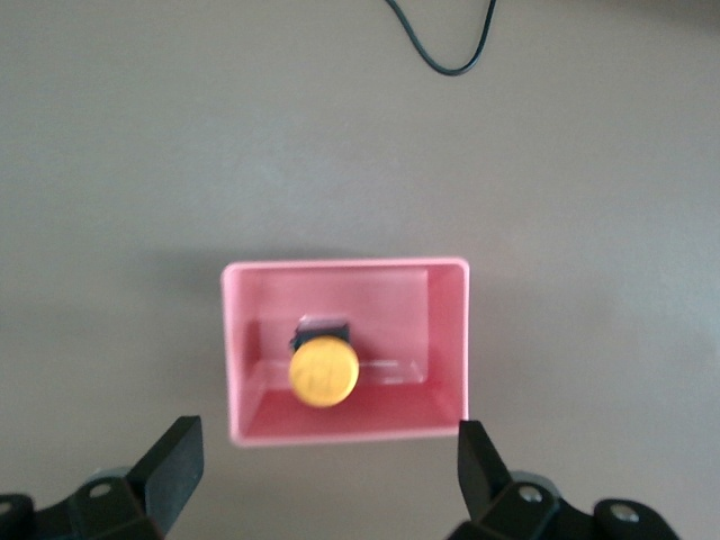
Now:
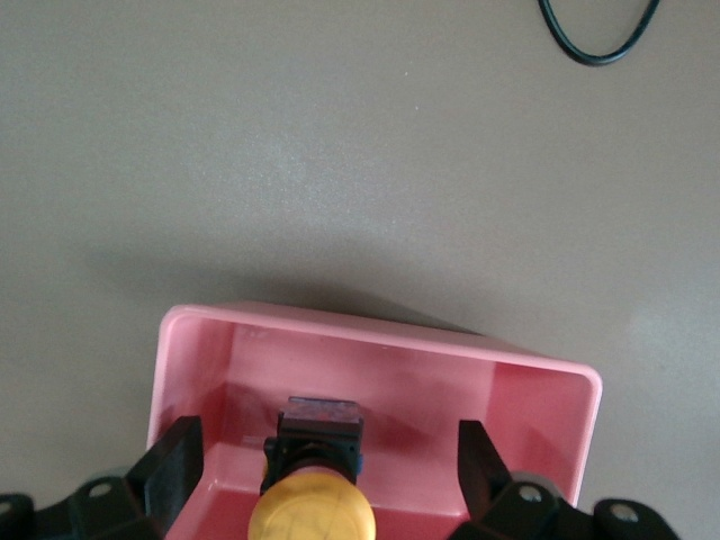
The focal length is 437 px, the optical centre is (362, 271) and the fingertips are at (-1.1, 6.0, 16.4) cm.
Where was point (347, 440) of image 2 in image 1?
[339, 330]
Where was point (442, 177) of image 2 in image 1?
[371, 165]
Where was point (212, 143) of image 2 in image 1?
[220, 171]
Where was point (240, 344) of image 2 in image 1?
[267, 290]
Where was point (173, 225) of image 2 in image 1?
[205, 227]
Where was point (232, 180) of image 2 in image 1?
[237, 192]
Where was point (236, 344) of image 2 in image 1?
[265, 291]
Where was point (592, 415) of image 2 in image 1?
[466, 285]
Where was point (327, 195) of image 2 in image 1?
[300, 190]
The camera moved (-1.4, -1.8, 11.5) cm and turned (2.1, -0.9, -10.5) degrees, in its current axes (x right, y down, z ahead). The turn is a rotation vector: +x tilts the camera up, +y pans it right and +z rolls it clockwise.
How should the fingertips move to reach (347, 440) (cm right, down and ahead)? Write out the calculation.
In image 1: (339, 330)
Lens distortion: small
Corrected for the turn = (339, 330) rotated by (-2.1, 0.9, 10.5) degrees = (334, 342)
Parallax in y = 342 − 440 = -98 px
Pixels from centre = 342 − 271 = 71 px
Depth = (focal length × move down − pixels from centre × move ahead) ÷ parallax = (437 × (-1.8) − 71 × 11.5) ÷ (-98) = (-786.6 − 816.5) ÷ (-98) = -1603.1 ÷ (-98) = 16.4 cm
Right of the camera = (x − centre x) × depth ÷ focal length = (347 − 362) × 16.4 ÷ 437 = -0.6 cm
Down from the camera = (y − centre y) × depth ÷ focal length = (440 − 271) × 16.4 ÷ 437 = 6.3 cm
Offset = (right, down, depth) − fingertips = (-0.6, 6.3, 16.4) − (-1.1, 6.0, 16.4) = (0.5, 0.3, 0.0) cm
Between the fingers? yes
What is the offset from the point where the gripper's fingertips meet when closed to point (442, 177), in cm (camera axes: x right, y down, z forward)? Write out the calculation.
In image 1: (371, 165)
Lens distortion: small
Corrected for the turn = (371, 165) rotated by (-2.1, 0.9, 10.5) degrees = (395, 186)
Parallax in x = 395 − 442 = -47 px
Pixels from centre = 395 − 362 = 33 px
Depth = (focal length × move right − pixels from centre × move ahead) ÷ parallax = (437 × (-1.4) − 33 × 11.5) ÷ (-47) = (-611.8 − 379.5) ÷ (-47) = -991.3 ÷ (-47) = 21.1 cm
Right of the camera = (x − centre x) × depth ÷ focal length = (442 − 362) × 21.1 ÷ 437 = 3.9 cm
Down from the camera = (y − centre y) × depth ÷ focal length = (177 − 271) × 21.1 ÷ 437 = -4.5 cm
Offset = (right, down, depth) − fingertips = (3.9, -4.5, 21.1) − (-1.1, 6.0, 16.4) = (5.0, -10.5, 4.7) cm
Between the fingers? no
